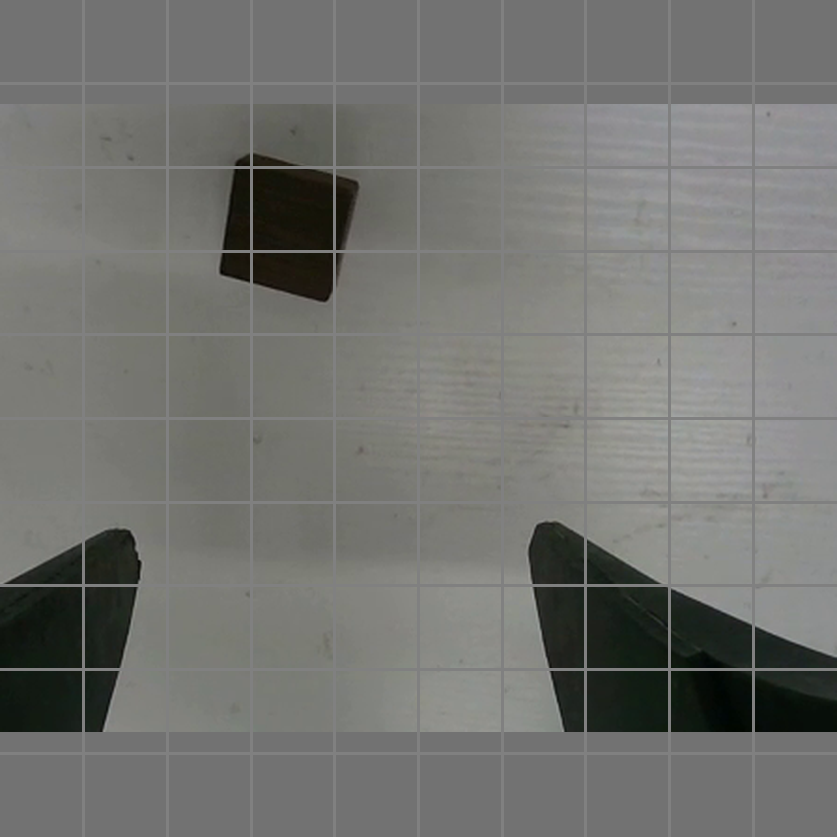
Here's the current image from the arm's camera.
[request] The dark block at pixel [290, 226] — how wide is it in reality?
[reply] 30 millimeters
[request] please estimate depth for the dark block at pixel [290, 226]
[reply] 184 millimeters
